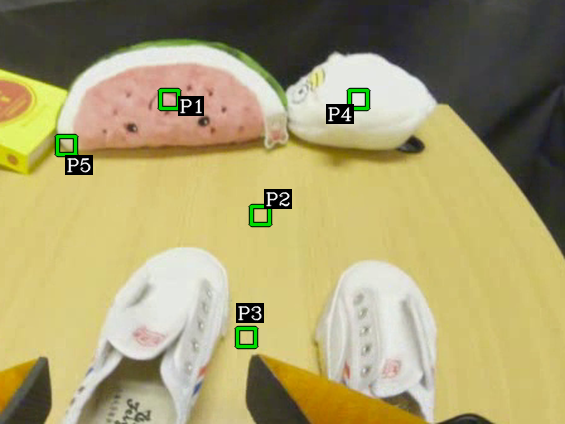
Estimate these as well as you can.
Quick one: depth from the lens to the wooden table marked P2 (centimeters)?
Roughly 42 cm.
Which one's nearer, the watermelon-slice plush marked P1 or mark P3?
Mark P3.
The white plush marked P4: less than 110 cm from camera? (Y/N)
Y
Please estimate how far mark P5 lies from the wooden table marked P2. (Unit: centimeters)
Roughly 28 cm in a straight line.
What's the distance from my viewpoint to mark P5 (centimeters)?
About 47 cm.
